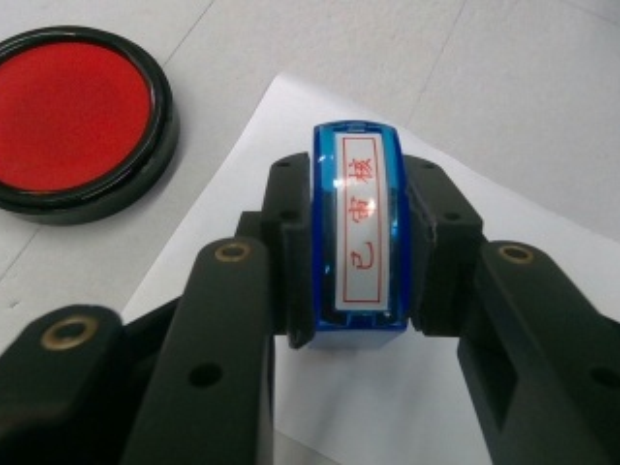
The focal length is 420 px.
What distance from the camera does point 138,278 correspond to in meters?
0.13

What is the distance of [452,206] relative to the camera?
87mm

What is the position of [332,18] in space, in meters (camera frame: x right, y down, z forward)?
(0.009, -0.086, 0.168)

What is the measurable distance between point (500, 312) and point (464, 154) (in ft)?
0.32

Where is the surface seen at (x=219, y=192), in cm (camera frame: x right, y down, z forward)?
(-3.0, -1.3, 14.0)

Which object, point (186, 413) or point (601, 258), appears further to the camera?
point (601, 258)

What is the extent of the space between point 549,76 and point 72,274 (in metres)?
0.19

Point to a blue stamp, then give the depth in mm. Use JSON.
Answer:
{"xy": [359, 233], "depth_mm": 94}

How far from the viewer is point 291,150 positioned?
14.7 centimetres

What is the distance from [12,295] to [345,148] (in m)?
0.11

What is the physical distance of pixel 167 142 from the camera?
13.7 cm

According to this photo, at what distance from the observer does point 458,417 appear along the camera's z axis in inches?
4.76

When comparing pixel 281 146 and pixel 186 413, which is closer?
pixel 186 413

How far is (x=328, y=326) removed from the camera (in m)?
0.10

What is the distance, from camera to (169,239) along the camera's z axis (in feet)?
0.44

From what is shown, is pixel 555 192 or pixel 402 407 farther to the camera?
pixel 555 192

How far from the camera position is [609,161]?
154 mm

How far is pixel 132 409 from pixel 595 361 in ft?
0.21
